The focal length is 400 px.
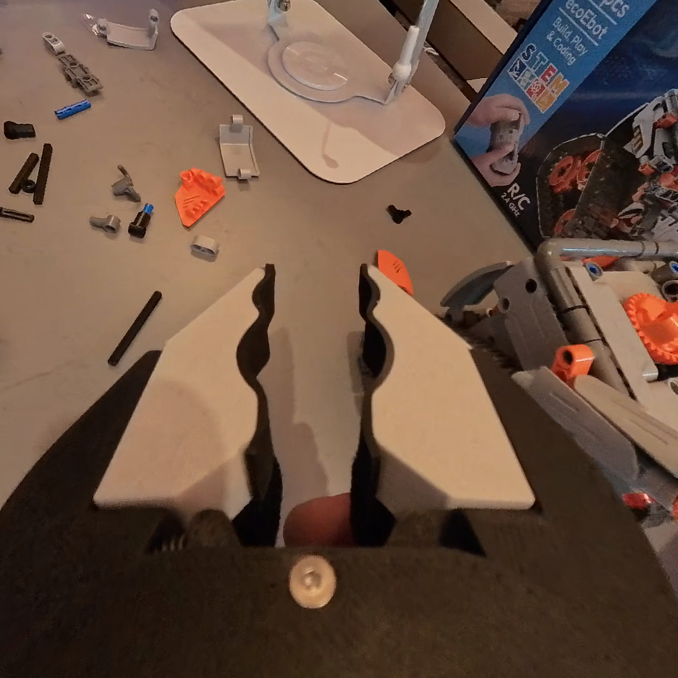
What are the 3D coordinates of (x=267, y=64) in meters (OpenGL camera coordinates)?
(-0.062, 0.240, -0.322)

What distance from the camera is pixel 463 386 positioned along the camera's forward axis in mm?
87

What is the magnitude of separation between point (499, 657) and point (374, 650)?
0.045 ft

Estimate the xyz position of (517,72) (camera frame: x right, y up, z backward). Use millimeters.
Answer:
(134, 203, -291)

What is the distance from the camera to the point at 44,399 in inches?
7.27

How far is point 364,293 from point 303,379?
0.372ft

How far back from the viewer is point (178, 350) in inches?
3.57

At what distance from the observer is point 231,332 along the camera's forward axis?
0.097m

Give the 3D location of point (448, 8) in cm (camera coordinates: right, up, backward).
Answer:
(13.5, 41.3, -46.7)

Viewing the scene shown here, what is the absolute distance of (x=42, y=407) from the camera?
183 mm

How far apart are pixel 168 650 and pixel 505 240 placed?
0.340 m

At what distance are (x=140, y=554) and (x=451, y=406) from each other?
0.058 meters

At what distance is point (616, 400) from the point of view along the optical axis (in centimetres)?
12.7

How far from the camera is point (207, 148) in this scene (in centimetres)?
27.2

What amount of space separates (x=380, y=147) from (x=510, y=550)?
325 millimetres

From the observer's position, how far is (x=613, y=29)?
23.8 centimetres

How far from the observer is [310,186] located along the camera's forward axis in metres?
0.287
